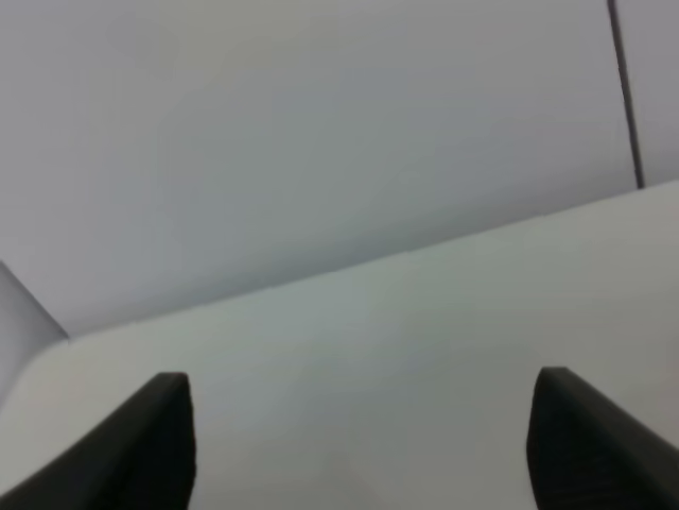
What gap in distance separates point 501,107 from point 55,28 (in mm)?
298

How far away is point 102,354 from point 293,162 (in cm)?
24.6

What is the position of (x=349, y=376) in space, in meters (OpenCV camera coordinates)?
(0.007, 0.075, 0.389)

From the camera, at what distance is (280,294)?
50.7 centimetres

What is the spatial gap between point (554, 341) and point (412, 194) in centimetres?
17.4

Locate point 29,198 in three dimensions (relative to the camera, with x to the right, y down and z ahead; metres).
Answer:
(-0.244, -0.042, 0.514)

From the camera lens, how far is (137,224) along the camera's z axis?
520mm

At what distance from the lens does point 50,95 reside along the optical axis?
457mm

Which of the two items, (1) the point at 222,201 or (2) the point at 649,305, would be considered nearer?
(2) the point at 649,305

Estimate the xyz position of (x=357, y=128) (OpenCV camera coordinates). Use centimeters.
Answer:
(1.3, -8.6, 45.0)

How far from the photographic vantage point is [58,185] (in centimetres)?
50.4

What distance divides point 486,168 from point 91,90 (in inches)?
11.08

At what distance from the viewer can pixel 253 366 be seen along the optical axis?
0.443 metres

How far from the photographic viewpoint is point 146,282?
1.829 feet

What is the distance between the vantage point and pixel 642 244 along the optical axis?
0.377 m

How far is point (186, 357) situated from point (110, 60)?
0.719 feet

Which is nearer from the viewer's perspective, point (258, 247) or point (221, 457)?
point (221, 457)

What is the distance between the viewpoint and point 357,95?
0.436m

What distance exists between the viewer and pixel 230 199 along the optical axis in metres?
0.497

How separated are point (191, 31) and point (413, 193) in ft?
0.622
